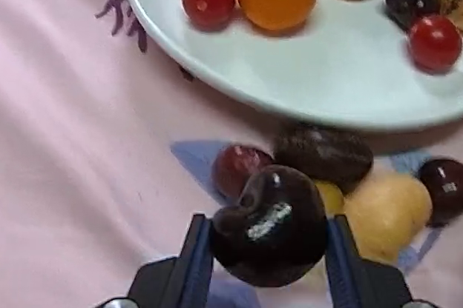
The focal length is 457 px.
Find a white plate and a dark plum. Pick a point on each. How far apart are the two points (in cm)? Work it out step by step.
White plate: pixel (342, 100), depth ~ 24.2 cm
Dark plum: pixel (267, 236), depth ~ 11.5 cm
Offset across the image ~ 5.5 cm
Depth offset = 24.2 - 11.5 = 12.7 cm
Total distance = sqrt(offset across the image**2 + depth offset**2) = sqrt(5.5**2 + 12.7**2) = 13.8 cm
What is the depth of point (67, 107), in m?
0.223
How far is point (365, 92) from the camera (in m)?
0.247
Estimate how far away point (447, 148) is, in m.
0.239
